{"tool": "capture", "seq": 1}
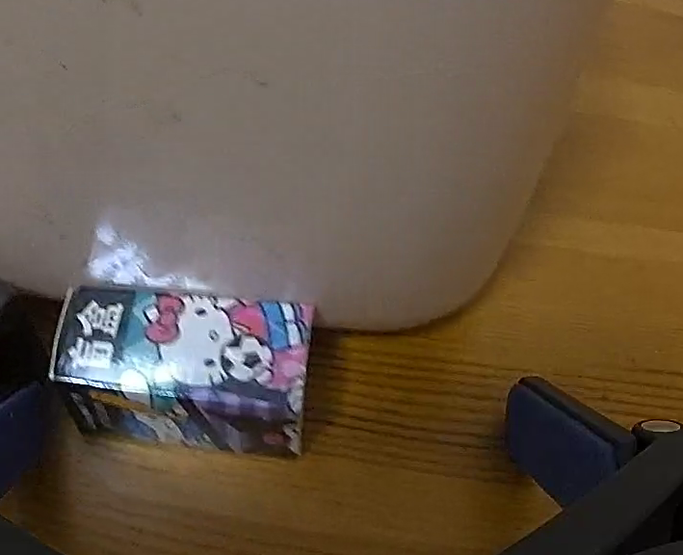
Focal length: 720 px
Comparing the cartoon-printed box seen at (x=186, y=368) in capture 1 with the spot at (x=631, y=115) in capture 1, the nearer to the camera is the cartoon-printed box seen at (x=186, y=368) in capture 1.
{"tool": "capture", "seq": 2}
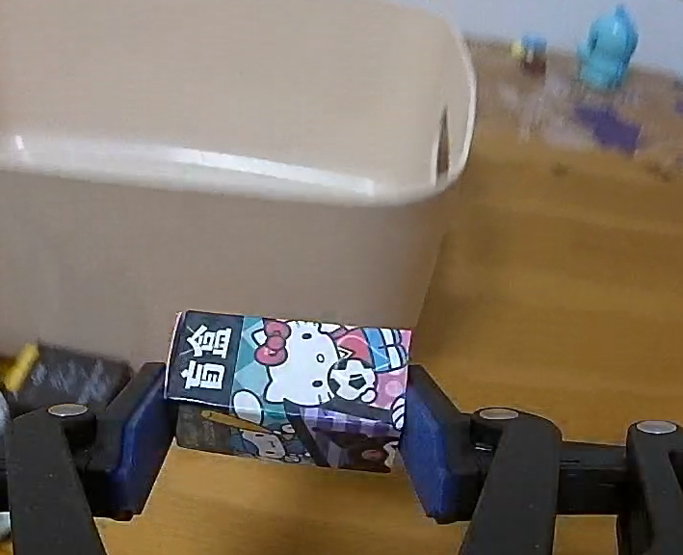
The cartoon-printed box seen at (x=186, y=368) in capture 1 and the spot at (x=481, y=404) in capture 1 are 0.068 m apart.
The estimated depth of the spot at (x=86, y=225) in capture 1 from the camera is 0.127 m.
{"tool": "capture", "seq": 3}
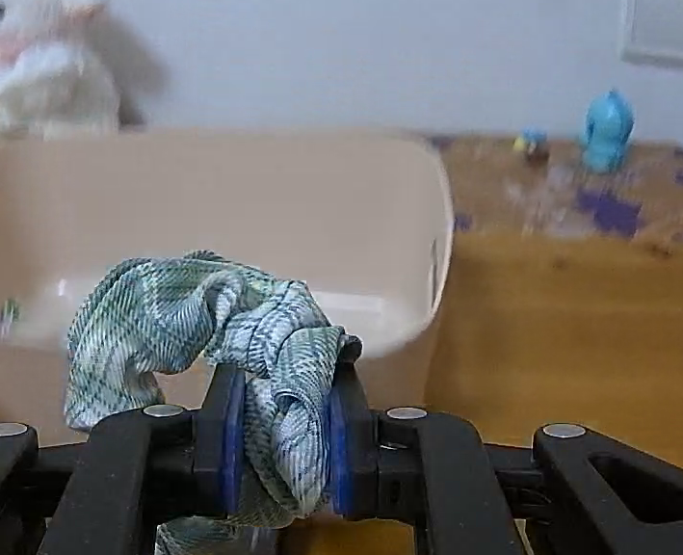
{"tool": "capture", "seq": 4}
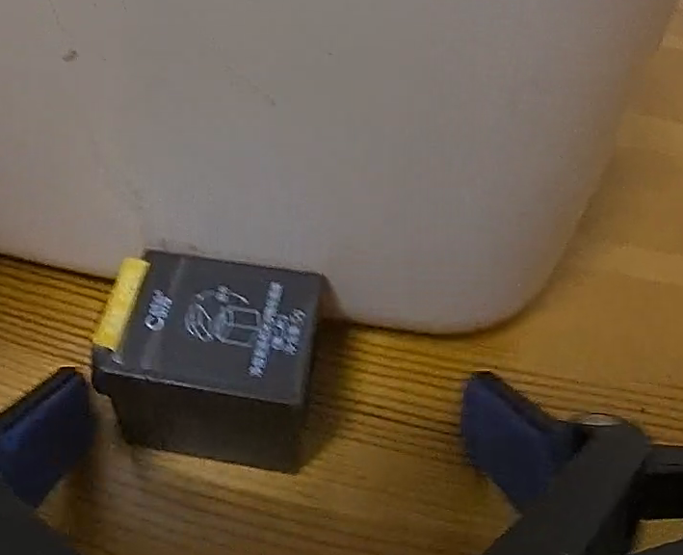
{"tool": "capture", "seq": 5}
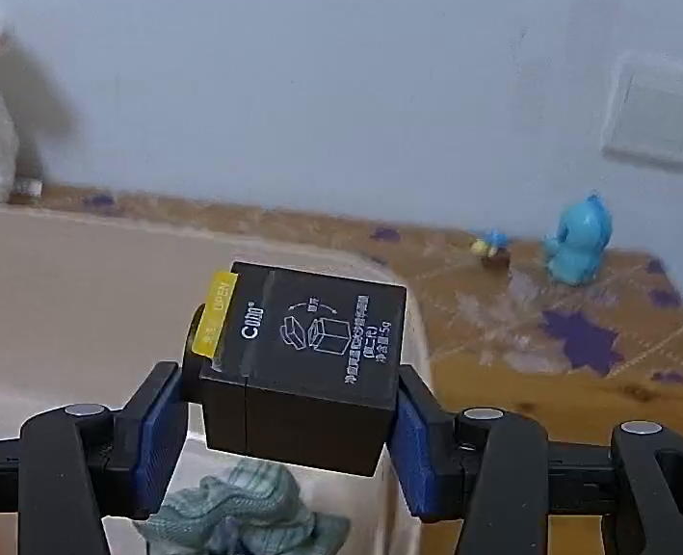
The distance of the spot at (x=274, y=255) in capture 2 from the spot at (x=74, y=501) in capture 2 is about 0.154 m.
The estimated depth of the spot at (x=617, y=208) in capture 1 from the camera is 0.202 m.
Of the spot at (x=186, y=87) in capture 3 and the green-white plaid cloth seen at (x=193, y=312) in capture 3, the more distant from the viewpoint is the spot at (x=186, y=87) in capture 3.
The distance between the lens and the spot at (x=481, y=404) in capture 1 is 0.161 m.
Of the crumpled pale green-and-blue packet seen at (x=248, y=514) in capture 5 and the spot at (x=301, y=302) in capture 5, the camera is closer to the spot at (x=301, y=302) in capture 5.
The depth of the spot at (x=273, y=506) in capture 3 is 0.126 m.
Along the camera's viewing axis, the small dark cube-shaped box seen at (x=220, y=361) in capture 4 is 0.133 m out.
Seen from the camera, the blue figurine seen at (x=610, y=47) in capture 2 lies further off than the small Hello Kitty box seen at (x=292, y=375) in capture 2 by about 0.438 m.
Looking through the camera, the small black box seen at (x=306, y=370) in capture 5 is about 0.129 m away.
